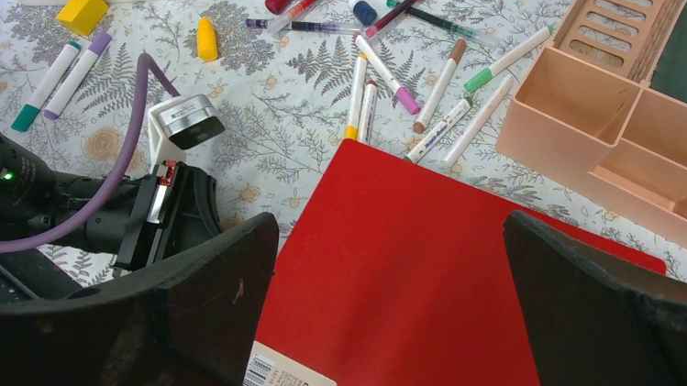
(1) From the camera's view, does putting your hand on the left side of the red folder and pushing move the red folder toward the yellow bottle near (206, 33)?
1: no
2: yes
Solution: 1
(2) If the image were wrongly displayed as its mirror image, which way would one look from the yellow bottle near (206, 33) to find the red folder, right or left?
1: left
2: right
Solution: 1
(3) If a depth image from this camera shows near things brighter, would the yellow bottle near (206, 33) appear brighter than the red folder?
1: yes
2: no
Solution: 2
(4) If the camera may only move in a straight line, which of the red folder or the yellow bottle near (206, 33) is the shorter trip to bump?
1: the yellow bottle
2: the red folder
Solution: 2
